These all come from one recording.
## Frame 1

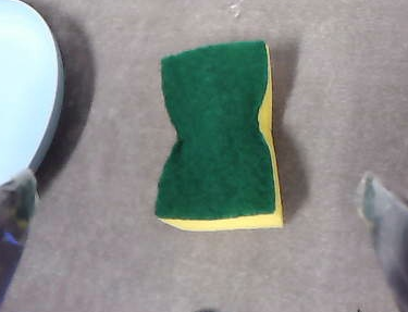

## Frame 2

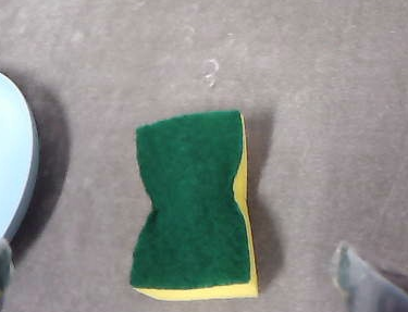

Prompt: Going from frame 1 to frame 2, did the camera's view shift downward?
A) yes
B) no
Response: B

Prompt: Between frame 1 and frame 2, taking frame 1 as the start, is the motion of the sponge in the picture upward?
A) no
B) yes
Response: A

